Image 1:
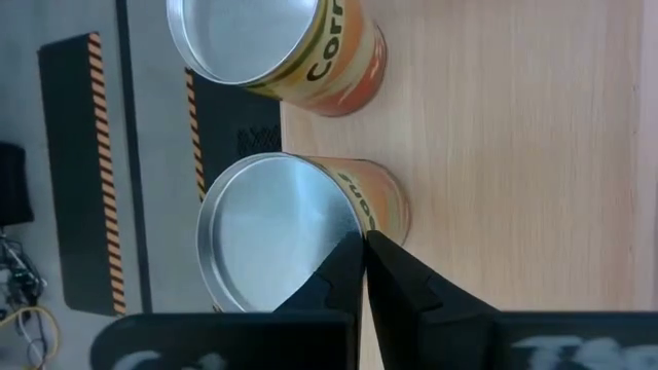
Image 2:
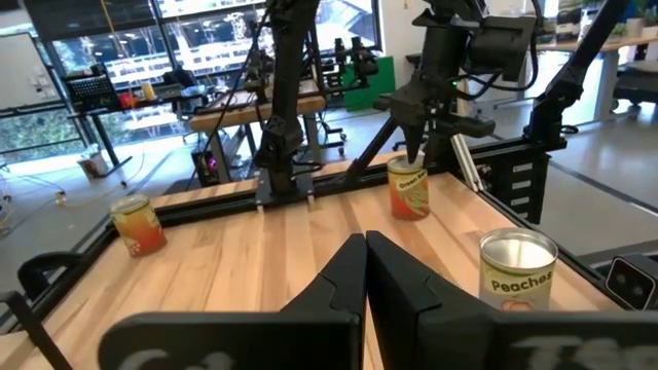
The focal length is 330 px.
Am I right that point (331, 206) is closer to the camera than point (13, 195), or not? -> Yes
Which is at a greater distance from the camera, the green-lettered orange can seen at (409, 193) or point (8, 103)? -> Point (8, 103)
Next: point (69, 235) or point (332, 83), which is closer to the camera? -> Point (332, 83)
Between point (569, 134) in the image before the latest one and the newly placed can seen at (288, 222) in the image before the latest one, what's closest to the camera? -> The newly placed can seen at (288, 222) in the image before the latest one
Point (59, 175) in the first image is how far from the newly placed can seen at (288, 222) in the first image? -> 89.0 in
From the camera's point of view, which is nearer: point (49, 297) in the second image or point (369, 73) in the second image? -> Point (49, 297) in the second image
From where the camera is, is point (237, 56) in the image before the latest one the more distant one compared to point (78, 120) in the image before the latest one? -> No
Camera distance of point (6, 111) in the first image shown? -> 76.2 in
